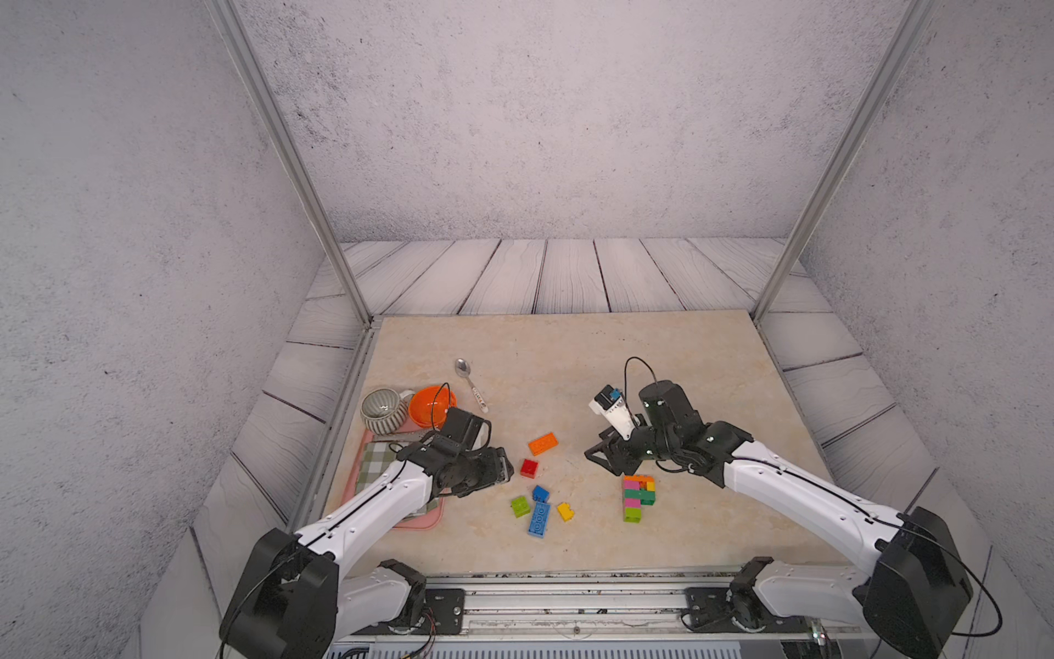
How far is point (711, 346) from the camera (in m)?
1.17
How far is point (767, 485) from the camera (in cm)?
51.7
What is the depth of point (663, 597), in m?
0.77
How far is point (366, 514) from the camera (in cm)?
49.4
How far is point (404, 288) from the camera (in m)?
1.20
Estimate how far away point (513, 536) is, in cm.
84.0
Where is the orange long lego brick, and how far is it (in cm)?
(548, 441), 96.8 cm
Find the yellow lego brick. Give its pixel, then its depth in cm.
(566, 514), 85.6 cm
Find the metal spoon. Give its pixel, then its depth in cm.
(462, 366), 109.5 cm
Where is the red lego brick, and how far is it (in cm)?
(529, 468), 91.3 cm
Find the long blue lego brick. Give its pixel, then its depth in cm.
(540, 513), 84.7 cm
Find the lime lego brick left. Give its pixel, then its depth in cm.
(521, 506), 85.9 cm
